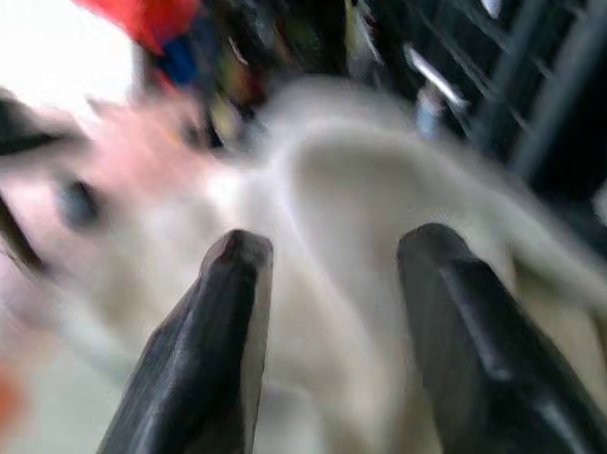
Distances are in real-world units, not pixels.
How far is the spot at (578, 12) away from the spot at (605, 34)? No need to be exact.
approx. 7 cm
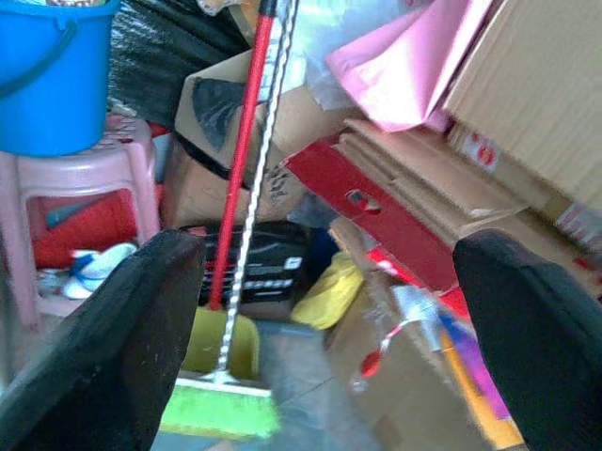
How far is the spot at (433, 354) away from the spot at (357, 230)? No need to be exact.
approx. 18 cm
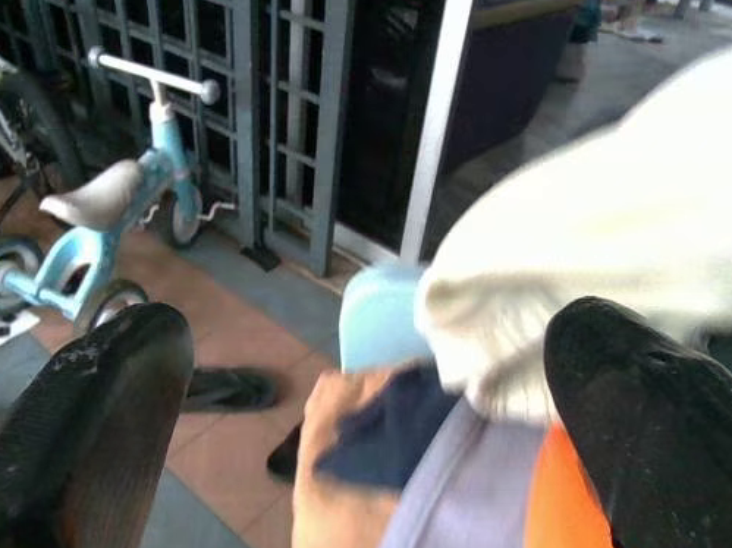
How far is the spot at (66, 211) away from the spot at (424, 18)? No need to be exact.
approx. 74 cm
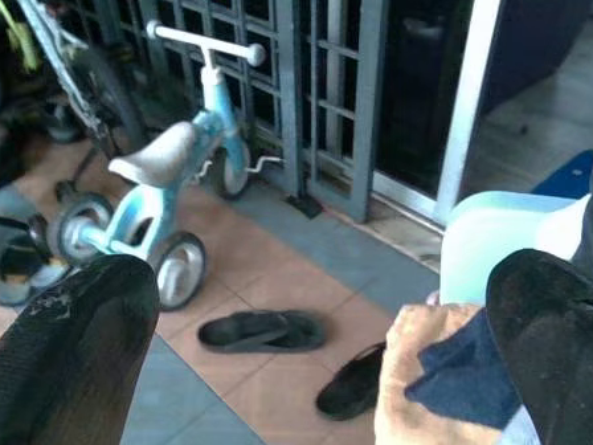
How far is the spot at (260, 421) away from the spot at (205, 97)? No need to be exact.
approx. 72 cm
